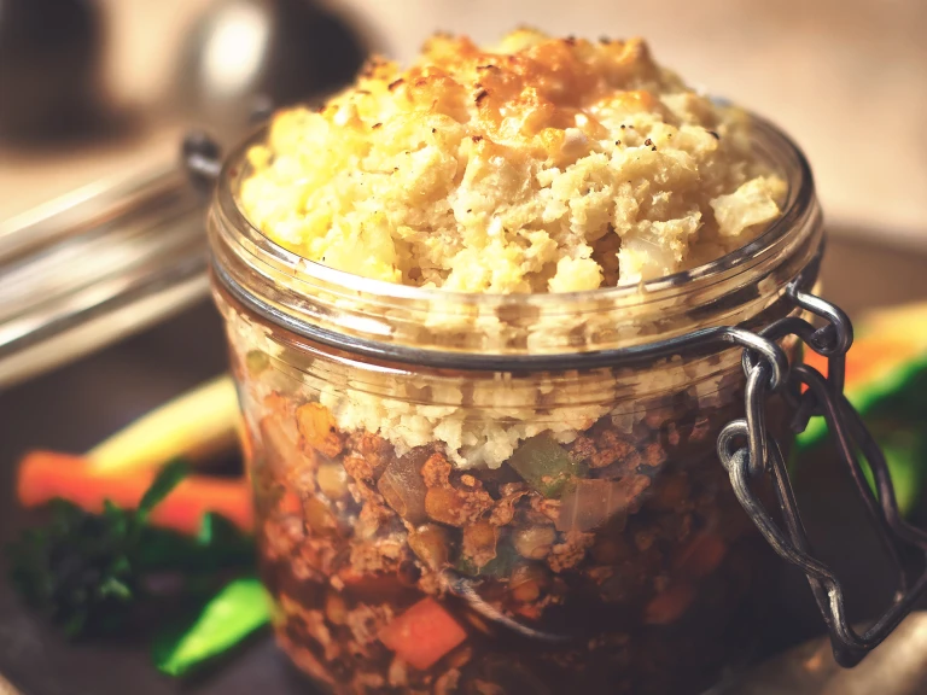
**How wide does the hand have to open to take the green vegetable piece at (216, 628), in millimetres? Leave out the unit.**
8

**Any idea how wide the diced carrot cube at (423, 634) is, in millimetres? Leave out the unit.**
12

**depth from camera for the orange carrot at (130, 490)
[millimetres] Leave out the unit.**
303

